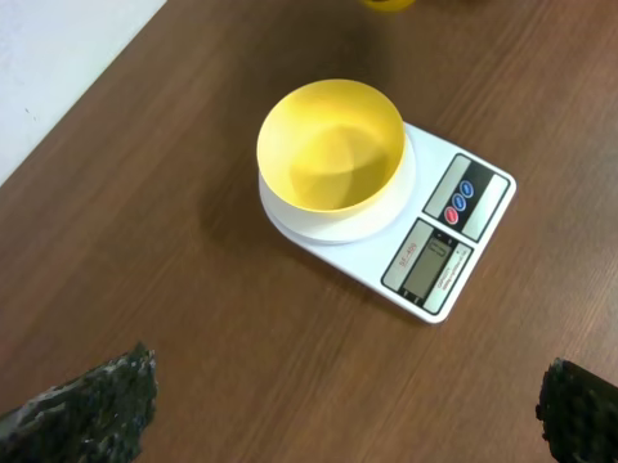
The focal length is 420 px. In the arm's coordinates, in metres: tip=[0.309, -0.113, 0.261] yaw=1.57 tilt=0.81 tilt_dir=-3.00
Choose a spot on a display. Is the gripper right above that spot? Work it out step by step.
Display: pixel (435, 252)
Where the gripper would land: (402, 382)
Gap right in the image: about 0.032 m
Gap up in the image: about 0.106 m
Image right, in the arm's axes = (cos(yaw), sin(yaw)) = (cos(1.57), sin(1.57)) = (0.001, 1.000)
Image up, in the arm's axes = (-sin(yaw), cos(yaw)) = (-1.000, 0.001)
Move = gap right * image right + gap up * image up = 0.032 * (0.001, 1.000) + 0.106 * (-1.000, 0.001) = (-0.106, 0.032) m
Goal = tip + move = (0.309, -0.113) + (-0.106, 0.032) = (0.203, -0.081) m
Distance to move = sqrt((-0.106)^2 + 0.032^2) = 0.111 m
Lined up (within 0.02 m)? 0.111 >= 0.02, so no
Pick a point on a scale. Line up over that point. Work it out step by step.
Scale: pixel (407, 246)
Where the gripper would land: (402, 382)
Gap right in the image: about 0.008 m
Gap up in the image: about 0.111 m
Image right, in the arm's axes = (cos(yaw), sin(yaw)) = (cos(1.57), sin(1.57)) = (0.001, 1.000)
Image up, in the arm's axes = (-sin(yaw), cos(yaw)) = (-1.000, 0.001)
Move = gap right * image right + gap up * image up = 0.008 * (0.001, 1.000) + 0.111 * (-1.000, 0.001) = (-0.111, 0.008) m
Goal = tip + move = (0.309, -0.113) + (-0.111, 0.008) = (0.198, -0.105) m
Distance to move = sqrt((-0.111)^2 + 0.008^2) = 0.111 m
Lined up before the move (within 0.02 m)? 0.111 >= 0.02, so no
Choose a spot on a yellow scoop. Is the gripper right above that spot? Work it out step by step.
Yellow scoop: pixel (332, 134)
Where the gripper would land: (402, 382)
Gap right in the image: about -0.055 m
Gap up in the image: about 0.212 m
Image right, in the arm's axes = (cos(yaw), sin(yaw)) = (cos(1.57), sin(1.57)) = (0.001, 1.000)
Image up, in the arm's axes = (-sin(yaw), cos(yaw)) = (-1.000, 0.001)
Move = gap right * image right + gap up * image up = -0.055 * (0.001, 1.000) + 0.212 * (-1.000, 0.001) = (-0.212, -0.055) m
Goal = tip + move = (0.309, -0.113) + (-0.212, -0.055) = (0.097, -0.168) m
Distance to move = sqrt((-0.212)^2 + (-0.055)^2) = 0.219 m
Lined up (within 0.02 m)? 0.219 >= 0.02, so no
